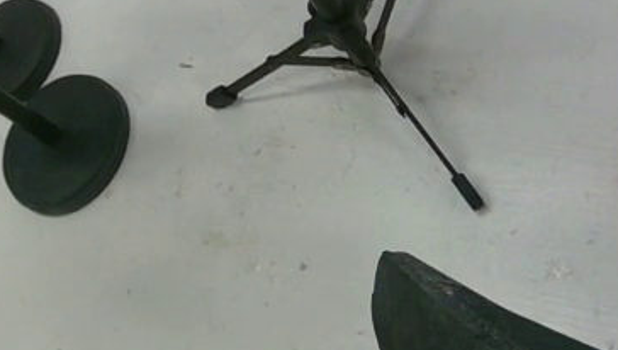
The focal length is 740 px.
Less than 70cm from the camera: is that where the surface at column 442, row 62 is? Yes
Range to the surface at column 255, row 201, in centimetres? Approximately 48.0cm
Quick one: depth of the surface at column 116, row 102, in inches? Approximately 21.3in
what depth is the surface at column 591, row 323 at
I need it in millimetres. Approximately 385mm
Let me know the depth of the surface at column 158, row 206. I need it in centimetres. Approximately 50.7cm
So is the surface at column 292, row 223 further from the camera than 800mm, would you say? No
